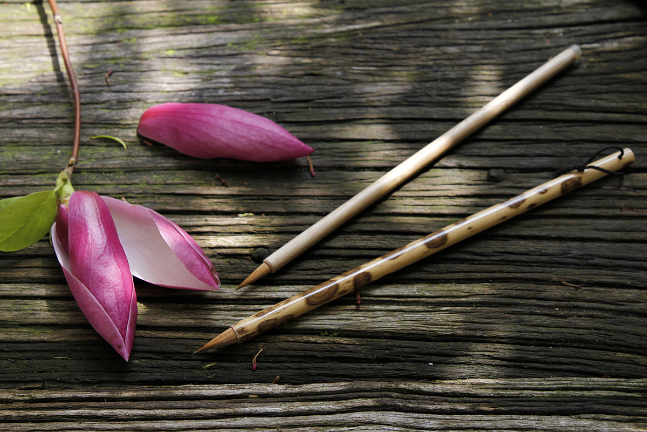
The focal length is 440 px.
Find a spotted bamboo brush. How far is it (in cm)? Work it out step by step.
Pixel: (419, 249)
Edges: (199, 349), (633, 155)
Size in pixels = sqrt((633 - 199)**2 + (349 - 155)**2) = 475 px
Real size ~ 24.1 cm
Distance = focal length * real size / size in pixels = 440 * 24.1 / 475 = 22.3 cm
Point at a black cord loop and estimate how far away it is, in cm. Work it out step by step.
Pixel: (587, 166)
Edges: (552, 174), (624, 155)
Size in pixels = sqrt((624 - 552)**2 + (174 - 155)**2) = 74 px
Real size ~ 4.1 cm
Distance = focal length * real size / size in pixels = 440 * 4.1 / 74 = 24.4 cm
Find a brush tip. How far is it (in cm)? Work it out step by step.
Pixel: (220, 340)
Edges: (193, 352), (235, 333)
Size in pixels = sqrt((235 - 193)**2 + (352 - 333)**2) = 46 px
Real size ~ 2.1 cm
Distance = focal length * real size / size in pixels = 440 * 2.1 / 46 = 20.1 cm
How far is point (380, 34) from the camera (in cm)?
30.5
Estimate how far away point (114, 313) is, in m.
0.18
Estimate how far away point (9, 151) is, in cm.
25.6
